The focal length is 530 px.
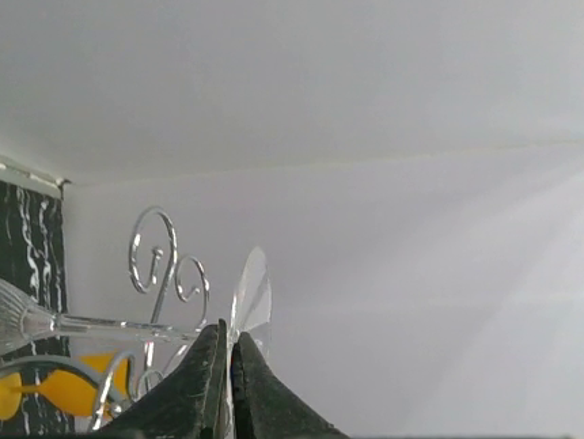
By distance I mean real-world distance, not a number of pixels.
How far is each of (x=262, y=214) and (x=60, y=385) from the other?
43.2 cm

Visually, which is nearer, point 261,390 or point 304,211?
point 261,390

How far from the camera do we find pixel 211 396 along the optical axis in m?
0.091

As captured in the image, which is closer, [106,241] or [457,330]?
[457,330]

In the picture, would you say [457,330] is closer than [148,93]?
No

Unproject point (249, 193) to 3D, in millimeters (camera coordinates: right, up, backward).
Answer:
(-75, 43, -924)

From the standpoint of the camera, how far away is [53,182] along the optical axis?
870 millimetres

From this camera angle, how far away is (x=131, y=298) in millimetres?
903

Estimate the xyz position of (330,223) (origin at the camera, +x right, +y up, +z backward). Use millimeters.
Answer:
(63, -8, -904)

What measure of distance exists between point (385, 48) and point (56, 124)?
39.2cm

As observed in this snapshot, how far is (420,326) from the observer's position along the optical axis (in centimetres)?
86.1

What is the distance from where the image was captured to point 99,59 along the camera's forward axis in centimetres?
48.7

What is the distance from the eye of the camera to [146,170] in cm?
89.2

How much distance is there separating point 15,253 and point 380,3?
1.906 feet

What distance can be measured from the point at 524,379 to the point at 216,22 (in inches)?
27.57

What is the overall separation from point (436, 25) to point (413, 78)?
0.383 feet

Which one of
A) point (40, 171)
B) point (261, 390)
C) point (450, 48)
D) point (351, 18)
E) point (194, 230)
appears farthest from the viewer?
point (194, 230)

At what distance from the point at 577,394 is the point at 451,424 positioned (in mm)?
190

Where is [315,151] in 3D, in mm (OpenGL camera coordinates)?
(35, 105, -859)

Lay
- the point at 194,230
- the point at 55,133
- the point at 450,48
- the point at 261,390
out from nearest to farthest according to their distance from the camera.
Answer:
the point at 261,390
the point at 450,48
the point at 55,133
the point at 194,230

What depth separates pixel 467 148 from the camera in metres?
0.911

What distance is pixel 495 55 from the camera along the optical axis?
1.877 feet

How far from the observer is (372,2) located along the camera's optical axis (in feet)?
1.471
